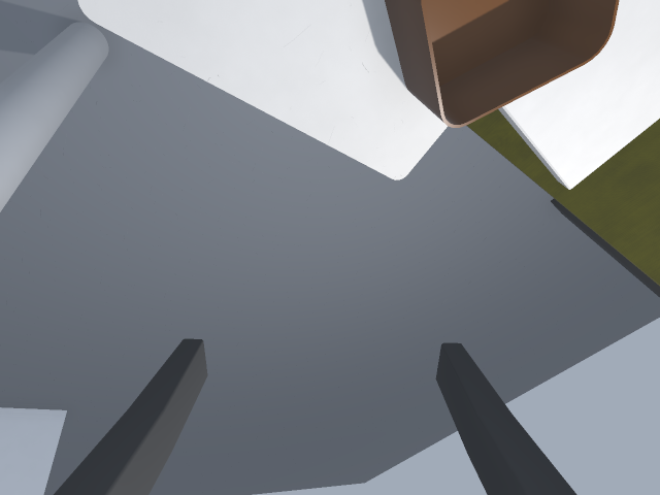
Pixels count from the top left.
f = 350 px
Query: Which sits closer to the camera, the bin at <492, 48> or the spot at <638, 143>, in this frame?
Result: bin at <492, 48>
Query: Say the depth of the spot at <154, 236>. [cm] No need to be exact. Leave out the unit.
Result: 130
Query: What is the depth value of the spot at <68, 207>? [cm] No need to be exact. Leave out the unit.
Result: 114
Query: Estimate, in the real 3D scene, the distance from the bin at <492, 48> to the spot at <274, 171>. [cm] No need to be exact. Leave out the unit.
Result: 100
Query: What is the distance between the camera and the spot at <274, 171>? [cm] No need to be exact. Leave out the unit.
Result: 124
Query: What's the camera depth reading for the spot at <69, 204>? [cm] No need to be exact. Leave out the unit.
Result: 114
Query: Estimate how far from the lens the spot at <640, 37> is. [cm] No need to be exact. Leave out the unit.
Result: 35
